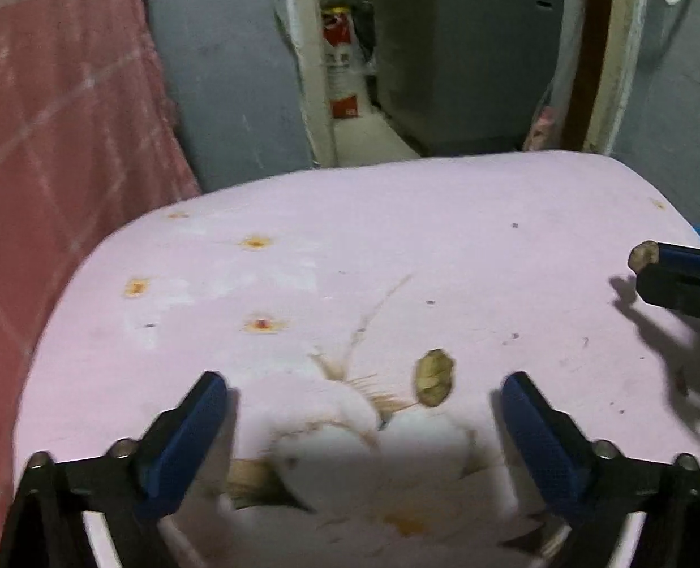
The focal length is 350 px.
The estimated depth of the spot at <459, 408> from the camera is 4.6 inches.
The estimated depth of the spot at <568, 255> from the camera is 6.2 inches.
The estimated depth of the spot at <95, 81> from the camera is 8.6 inches.
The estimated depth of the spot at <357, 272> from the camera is 6.4 inches.
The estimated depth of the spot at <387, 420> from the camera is 4.6 inches.
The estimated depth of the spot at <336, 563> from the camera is 3.2 inches.
